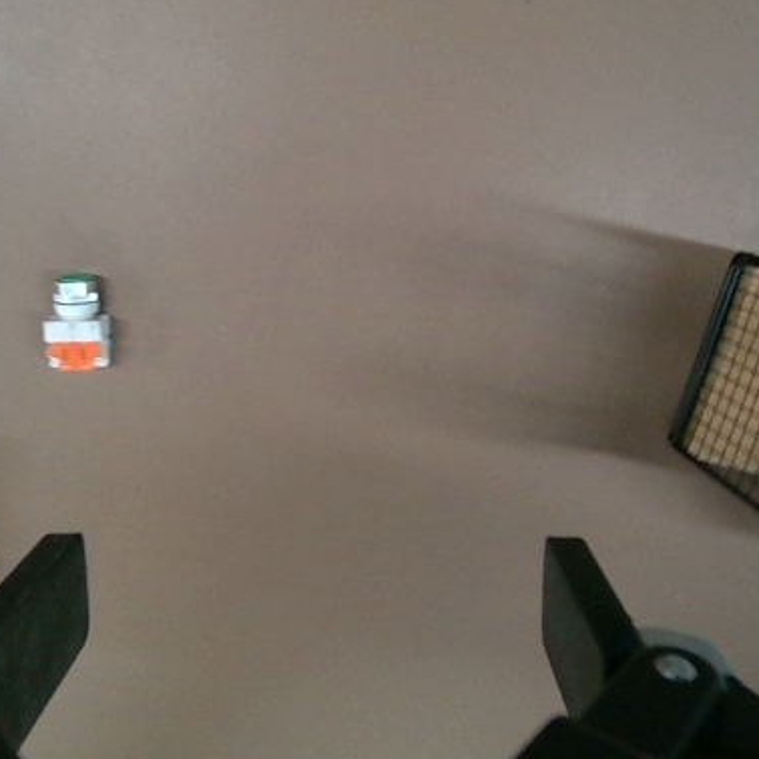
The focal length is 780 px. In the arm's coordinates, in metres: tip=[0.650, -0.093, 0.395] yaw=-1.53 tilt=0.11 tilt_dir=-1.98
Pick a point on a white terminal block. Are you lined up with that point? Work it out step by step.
White terminal block: pixel (79, 332)
Going straight down, the gripper lands at: (295, 299)
Gap right in the image ≈ -0.146 m
Gap up in the image ≈ -0.013 m
Image right, in the arm's axes = (cos(yaw), sin(yaw)) = (cos(-1.53), sin(-1.53)) = (0.041, -0.999)
Image up, in the arm's axes = (-sin(yaw), cos(yaw)) = (0.999, 0.041)
Move = gap right × image right + gap up × image up = -0.146 × (0.041, -0.999) + (-0.013) × (0.999, 0.041) = (-0.019, 0.145) m
Target = tip + move = (0.650, -0.093) + (-0.019, 0.145) = (0.631, 0.052) m
Length of the move = √((-0.019)² + 0.145²) = 0.146 m
Lined up (within 0.02 m)? 0.146 ≥ 0.02, so no
